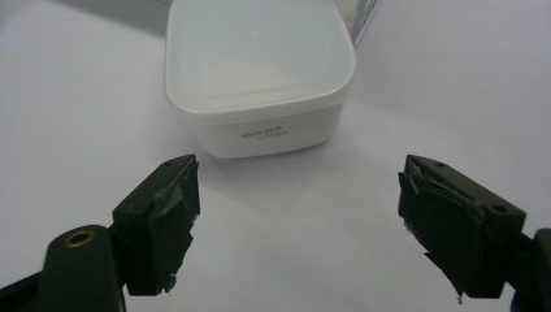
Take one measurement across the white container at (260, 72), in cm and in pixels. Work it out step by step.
True span ≈ 10.5 cm
Edge pixels: (165, 79), (351, 79)
Apparent span = 351 − 165 = 186 px
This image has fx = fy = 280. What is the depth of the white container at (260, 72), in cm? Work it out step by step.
Distance = focal length × true span / apparent span = 280 × 10.5 / 186 = 15.8 cm
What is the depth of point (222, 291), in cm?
16.7
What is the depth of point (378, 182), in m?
0.192
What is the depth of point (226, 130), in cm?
16.5
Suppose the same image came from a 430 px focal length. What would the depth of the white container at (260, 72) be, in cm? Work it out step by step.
Distance = focal length × true span / apparent span = 430 × 10.5 / 186 = 24.3 cm
